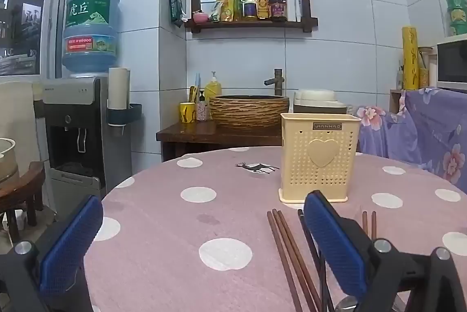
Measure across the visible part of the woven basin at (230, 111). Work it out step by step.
Actual span ≈ 13.9 cm
Edges: (249, 95), (249, 128)
Span in pixels = 128 − 95 = 33 px
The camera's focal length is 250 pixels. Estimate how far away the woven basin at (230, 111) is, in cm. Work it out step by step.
Distance from the camera = focal length × actual span ÷ span in pixels = 250 × 13.9 ÷ 33 = 105.3 cm
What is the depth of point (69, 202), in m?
1.01
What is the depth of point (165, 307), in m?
0.20
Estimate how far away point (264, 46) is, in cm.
137.5
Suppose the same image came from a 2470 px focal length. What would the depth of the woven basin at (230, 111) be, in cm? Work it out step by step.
Distance from the camera = focal length × actual span ÷ span in pixels = 2470 × 13.9 ÷ 33 = 1040.4 cm
